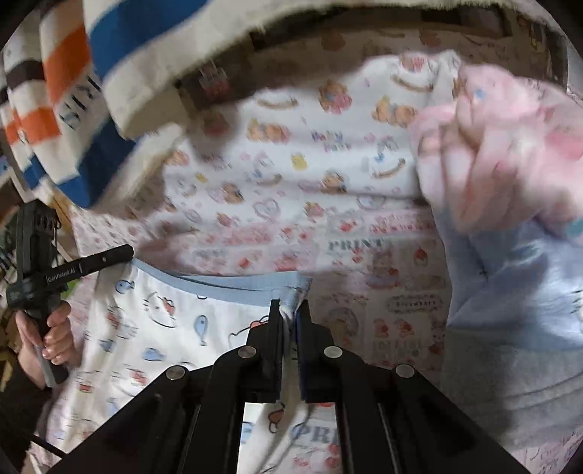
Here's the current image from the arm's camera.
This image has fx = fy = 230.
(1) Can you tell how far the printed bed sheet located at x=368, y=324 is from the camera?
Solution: 15.2 cm
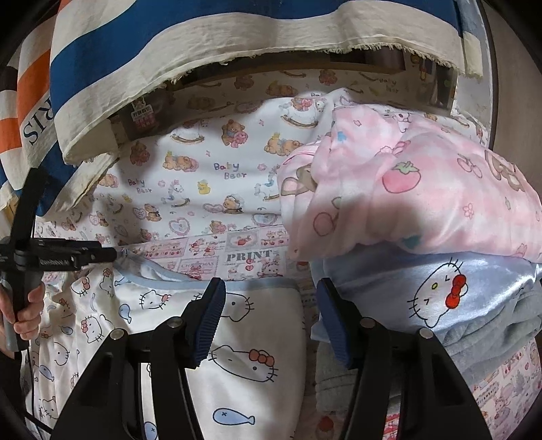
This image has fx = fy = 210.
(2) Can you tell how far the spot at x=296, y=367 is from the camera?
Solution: 13.5 cm
